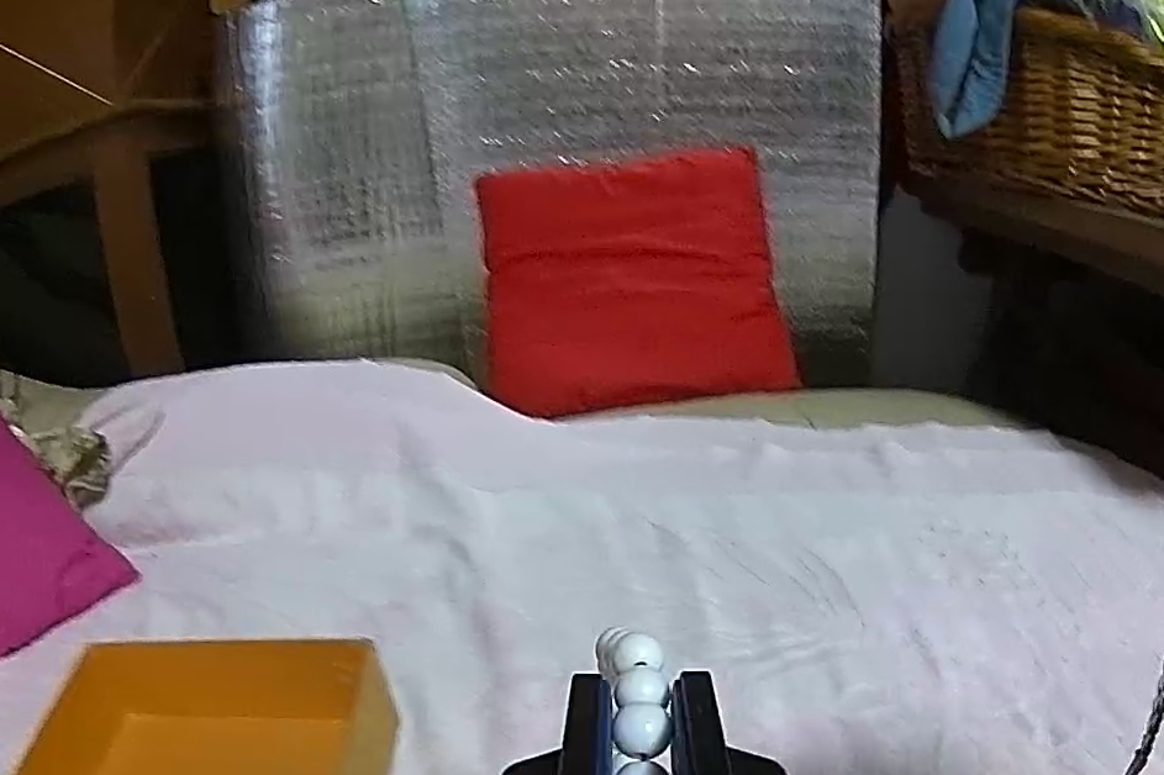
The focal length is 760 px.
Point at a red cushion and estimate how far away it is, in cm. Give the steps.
Location: (631, 272)
Opposite edges: (485, 297), (772, 266)
Apparent size = √((772 − 485)² + (297 − 266)²) = 289 px
True size ≈ 39.5 cm
Distance = focal length × true size ÷ apparent size = 760 × 39.5 ÷ 289 = 103.9 cm
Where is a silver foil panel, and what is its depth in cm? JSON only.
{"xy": [557, 148], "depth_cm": 102.7}
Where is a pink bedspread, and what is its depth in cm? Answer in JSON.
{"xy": [816, 543], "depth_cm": 56.0}
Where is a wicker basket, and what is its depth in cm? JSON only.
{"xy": [1063, 111], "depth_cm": 64.7}
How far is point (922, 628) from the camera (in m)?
0.461
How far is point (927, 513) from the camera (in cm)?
58.9
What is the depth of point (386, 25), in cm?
90.6
